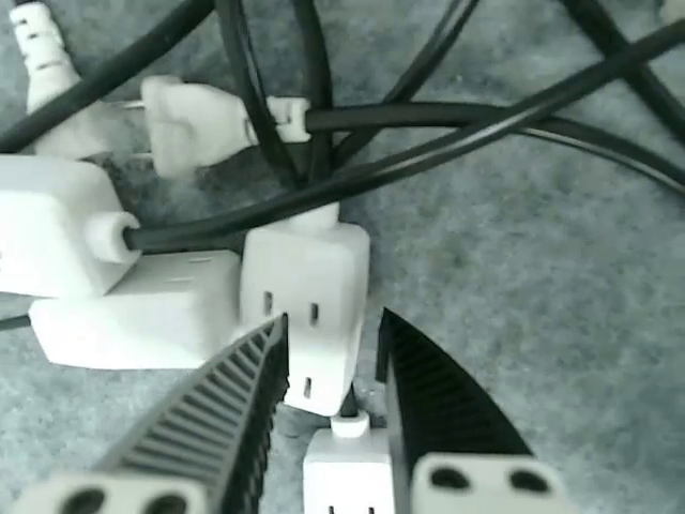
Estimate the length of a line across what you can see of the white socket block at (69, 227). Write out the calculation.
True size ~ 3.5 cm
Endpoints: (69, 161), (69, 297)
Size in pixels = 297 - 161 = 136 px
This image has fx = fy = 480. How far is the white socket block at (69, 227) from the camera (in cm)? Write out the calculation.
Depth = focal length * true size / size in pixels = 480 * 3.5 / 136 = 12.4 cm
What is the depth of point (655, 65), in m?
0.107
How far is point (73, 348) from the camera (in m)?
0.143
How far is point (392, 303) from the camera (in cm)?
14.0
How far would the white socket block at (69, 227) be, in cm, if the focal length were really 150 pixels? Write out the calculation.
Depth = focal length * true size / size in pixels = 150 * 3.5 / 136 = 3.9 cm
